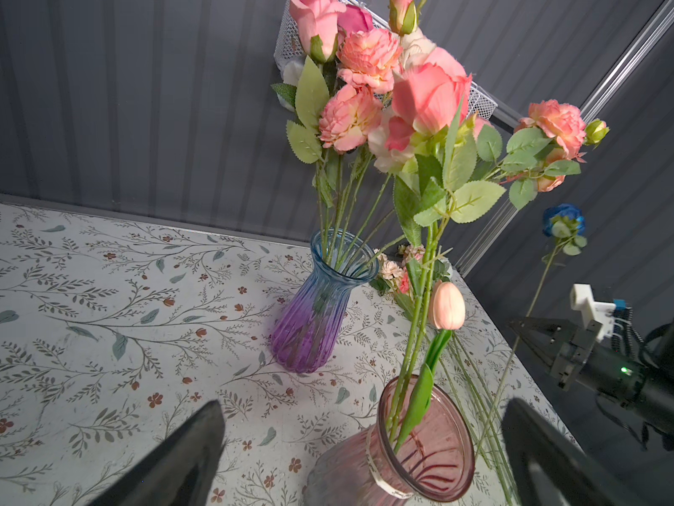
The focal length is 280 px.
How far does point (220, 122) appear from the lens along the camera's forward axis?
54.9cm

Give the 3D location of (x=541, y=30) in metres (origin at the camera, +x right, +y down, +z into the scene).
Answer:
(0.432, -0.438, 0.558)

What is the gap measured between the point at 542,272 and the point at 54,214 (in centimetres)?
110.5

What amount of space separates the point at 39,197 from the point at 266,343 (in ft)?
1.588

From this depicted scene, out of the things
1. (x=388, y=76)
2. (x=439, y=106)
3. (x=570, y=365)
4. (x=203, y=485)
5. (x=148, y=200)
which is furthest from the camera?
(x=148, y=200)

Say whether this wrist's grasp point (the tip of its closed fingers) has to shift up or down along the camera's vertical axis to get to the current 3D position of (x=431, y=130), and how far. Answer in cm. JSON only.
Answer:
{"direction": "up", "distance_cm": 14.3}

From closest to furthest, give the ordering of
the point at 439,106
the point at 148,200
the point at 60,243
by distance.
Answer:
the point at 439,106, the point at 60,243, the point at 148,200

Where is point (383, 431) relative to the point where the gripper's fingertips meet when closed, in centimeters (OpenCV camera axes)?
(3.1, 8.7, 13.8)

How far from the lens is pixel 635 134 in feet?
2.008

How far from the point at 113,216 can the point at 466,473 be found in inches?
26.54

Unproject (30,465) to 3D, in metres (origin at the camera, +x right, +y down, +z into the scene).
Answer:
(-0.303, 0.198, 0.313)

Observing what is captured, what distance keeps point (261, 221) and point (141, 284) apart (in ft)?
0.924

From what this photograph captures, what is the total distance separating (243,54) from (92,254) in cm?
39.4

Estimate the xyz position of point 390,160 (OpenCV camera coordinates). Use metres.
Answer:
(0.055, -0.088, 0.284)

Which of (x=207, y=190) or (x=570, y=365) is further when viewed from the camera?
(x=207, y=190)

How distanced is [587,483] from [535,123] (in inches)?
14.62

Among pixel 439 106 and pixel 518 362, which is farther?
pixel 518 362

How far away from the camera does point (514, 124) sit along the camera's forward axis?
665 millimetres

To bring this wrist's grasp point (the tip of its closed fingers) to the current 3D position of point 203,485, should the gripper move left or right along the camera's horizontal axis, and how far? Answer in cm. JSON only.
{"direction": "left", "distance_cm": 4.7}

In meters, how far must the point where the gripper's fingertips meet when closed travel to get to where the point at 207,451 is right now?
0.047

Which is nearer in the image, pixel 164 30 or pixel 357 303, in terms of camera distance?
pixel 164 30

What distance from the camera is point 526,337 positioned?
1.278 feet

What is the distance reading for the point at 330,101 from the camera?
29.9 centimetres

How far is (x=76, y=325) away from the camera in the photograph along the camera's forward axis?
0.420 meters

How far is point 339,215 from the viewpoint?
37.1 centimetres

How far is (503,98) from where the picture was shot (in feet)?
2.091

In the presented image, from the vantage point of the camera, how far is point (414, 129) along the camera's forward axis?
226mm
